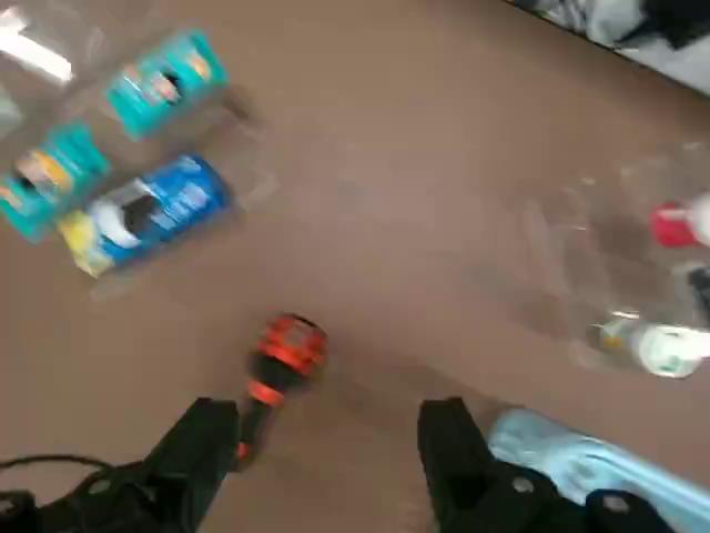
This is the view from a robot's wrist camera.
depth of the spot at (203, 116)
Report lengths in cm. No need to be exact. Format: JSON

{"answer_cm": 56}

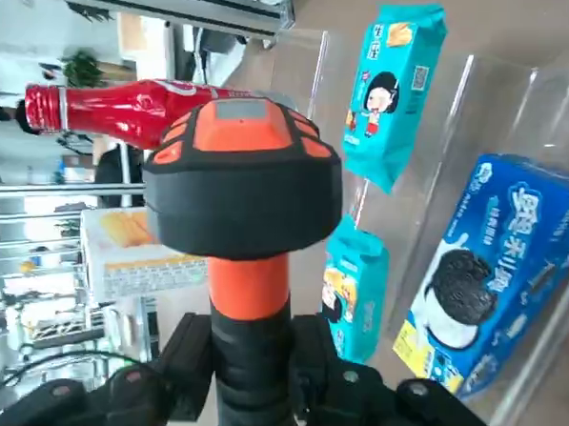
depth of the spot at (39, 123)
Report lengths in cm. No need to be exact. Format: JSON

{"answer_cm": 23}

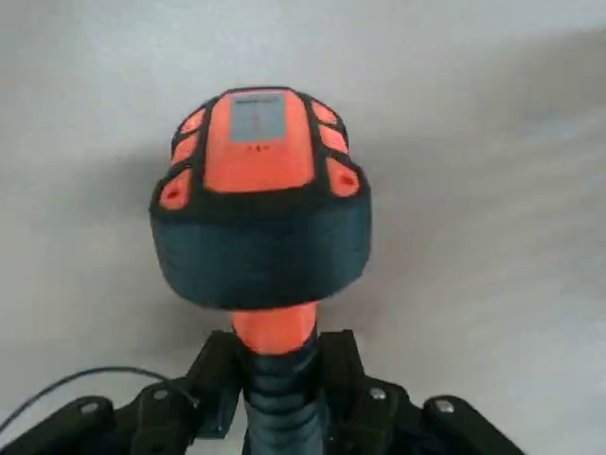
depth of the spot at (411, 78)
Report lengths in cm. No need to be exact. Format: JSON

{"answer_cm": 18}

